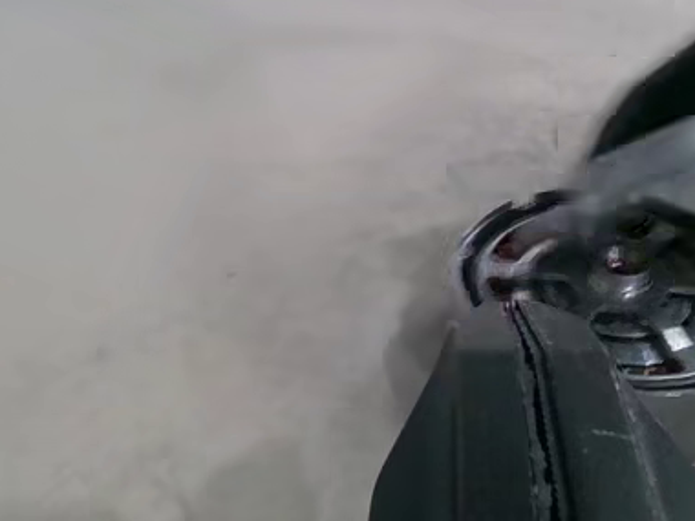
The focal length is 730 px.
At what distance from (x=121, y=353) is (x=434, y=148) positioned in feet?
0.506

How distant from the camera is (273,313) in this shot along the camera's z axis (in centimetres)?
22.1

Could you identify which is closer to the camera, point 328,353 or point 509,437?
point 509,437

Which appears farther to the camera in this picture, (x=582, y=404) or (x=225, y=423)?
(x=225, y=423)

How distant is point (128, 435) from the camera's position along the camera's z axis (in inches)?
7.38

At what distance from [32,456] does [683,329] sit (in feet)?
0.529

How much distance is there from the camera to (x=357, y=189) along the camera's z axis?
0.911 ft

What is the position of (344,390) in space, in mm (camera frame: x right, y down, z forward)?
(0, 35, 194)

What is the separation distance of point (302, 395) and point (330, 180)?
114 millimetres

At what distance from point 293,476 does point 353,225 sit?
0.347 feet

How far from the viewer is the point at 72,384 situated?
20.4 centimetres

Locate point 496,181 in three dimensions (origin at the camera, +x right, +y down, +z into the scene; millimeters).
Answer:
(59, -31, 279)

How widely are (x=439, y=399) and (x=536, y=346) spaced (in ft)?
0.041

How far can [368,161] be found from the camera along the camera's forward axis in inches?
11.66

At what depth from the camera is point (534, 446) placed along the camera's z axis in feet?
0.211

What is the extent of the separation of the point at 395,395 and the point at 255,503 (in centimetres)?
4.5

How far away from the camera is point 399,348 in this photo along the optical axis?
0.205 m

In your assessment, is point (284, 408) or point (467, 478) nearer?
point (467, 478)

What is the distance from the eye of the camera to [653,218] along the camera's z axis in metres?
0.174

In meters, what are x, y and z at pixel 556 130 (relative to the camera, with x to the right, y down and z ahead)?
(0.094, -0.058, 0.314)

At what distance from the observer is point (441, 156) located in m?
0.298
